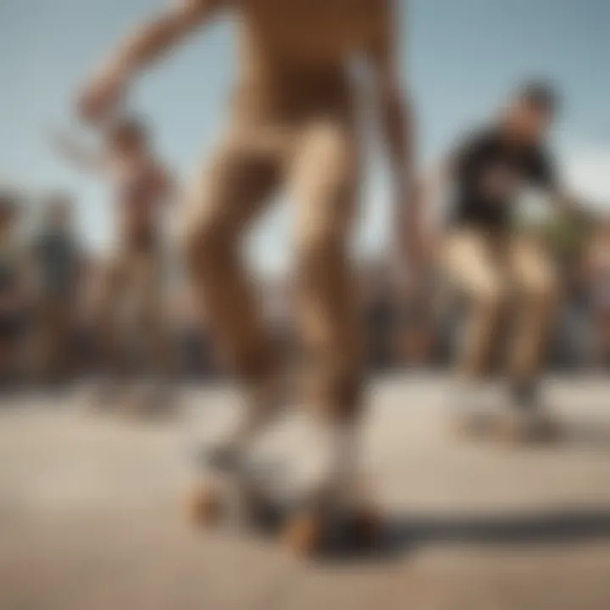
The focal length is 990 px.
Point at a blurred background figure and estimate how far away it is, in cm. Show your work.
Pixel: (501, 245)
Endpoints: (512, 402), (522, 87)
Span in the image = sqrt((522 - 512)^2 + (402 - 87)^2) = 315 px
Physical span: about 155.8 cm
Distance from the camera = focal length * physical span / span in the image = 990 * 155.8 / 315 = 489.7 cm
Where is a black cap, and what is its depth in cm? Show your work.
Pixel: (540, 95)
Endpoints: (520, 86), (558, 104)
Span in the image = sqrt((558 - 520)^2 + (104 - 86)^2) = 42 px
Physical span: about 18.6 cm
Distance from the camera = focal length * physical span / span in the image = 990 * 18.6 / 42 = 438.4 cm
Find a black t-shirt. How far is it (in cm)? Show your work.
Pixel: (496, 177)
Endpoints: (455, 207), (541, 146)
Span in the image = sqrt((541 - 455)^2 + (207 - 146)^2) = 105 px
Physical span: about 50.2 cm
Distance from the camera = focal length * physical span / span in the image = 990 * 50.2 / 105 = 473.3 cm
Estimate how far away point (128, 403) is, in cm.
434.7
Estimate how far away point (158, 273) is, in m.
4.397
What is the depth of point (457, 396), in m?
4.932
